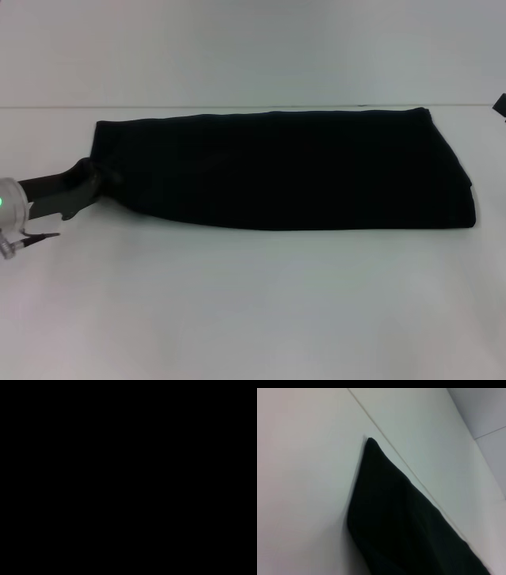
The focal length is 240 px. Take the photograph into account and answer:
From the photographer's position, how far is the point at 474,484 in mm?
670

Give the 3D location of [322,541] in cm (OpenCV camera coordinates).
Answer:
(-4.2, 4.4, 18.0)

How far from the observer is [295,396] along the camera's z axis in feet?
0.680

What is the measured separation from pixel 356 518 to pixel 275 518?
0.250 ft

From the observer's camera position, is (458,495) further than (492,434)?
No

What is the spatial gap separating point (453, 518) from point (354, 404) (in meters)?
0.276

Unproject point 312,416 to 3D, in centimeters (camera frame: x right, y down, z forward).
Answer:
(-6.0, -6.0, 21.7)

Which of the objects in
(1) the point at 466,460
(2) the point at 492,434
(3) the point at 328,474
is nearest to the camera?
(3) the point at 328,474

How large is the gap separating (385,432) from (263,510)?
0.690 ft

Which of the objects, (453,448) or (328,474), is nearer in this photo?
(328,474)

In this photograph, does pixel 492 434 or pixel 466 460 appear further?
pixel 492 434

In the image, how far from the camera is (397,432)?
1.167 ft

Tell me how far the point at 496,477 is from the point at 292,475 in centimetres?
104.2

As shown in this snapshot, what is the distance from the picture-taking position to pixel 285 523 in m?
0.160

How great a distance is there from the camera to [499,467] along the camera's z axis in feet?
3.307

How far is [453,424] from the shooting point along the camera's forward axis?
0.704 m

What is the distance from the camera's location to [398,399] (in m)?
0.405

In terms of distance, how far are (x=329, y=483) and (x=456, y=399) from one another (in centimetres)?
75.7

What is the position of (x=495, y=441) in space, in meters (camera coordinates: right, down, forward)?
(0.450, -0.161, 0.923)

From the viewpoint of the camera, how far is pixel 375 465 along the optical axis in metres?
0.269

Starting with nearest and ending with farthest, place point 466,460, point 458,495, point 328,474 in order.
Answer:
point 328,474, point 458,495, point 466,460

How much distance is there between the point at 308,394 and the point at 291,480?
0.094 m

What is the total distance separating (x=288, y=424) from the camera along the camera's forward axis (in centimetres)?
19.1
